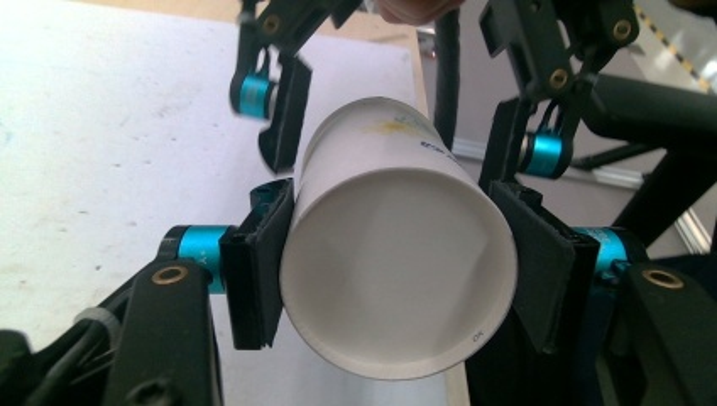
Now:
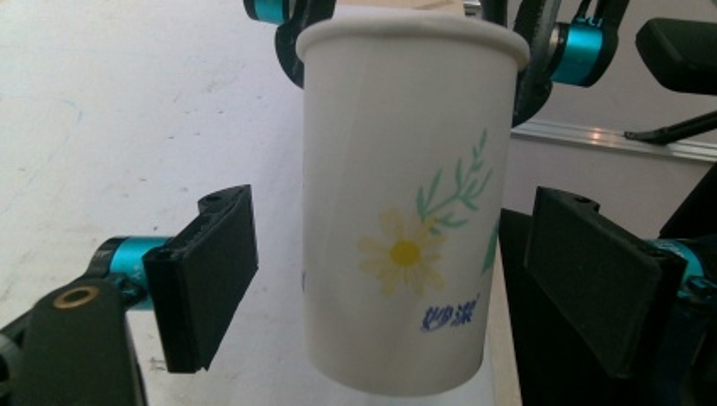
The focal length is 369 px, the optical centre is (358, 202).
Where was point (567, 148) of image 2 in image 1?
hidden
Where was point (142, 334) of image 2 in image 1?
hidden
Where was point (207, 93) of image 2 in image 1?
[158, 118]
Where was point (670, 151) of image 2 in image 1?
[595, 176]
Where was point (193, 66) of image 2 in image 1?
[143, 88]
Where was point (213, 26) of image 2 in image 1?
[166, 45]
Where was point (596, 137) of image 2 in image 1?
hidden
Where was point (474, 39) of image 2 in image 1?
moved
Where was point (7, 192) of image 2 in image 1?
out of view
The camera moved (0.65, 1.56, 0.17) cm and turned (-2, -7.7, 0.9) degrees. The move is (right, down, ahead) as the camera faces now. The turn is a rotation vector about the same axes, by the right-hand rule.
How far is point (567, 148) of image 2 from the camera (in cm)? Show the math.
In image 1: hidden, so can't triangulate
Depth ≈ 111.4 cm
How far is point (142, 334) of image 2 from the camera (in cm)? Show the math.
In image 1: hidden, so can't triangulate
Depth ≈ 18.8 cm
